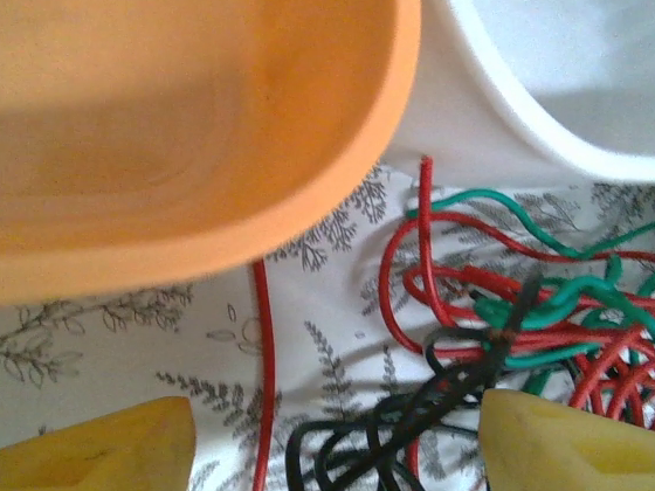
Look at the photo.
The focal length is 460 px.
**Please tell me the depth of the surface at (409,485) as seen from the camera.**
5.4 inches

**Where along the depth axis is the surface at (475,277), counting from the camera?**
6.1 inches

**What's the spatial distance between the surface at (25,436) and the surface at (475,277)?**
5.3 inches

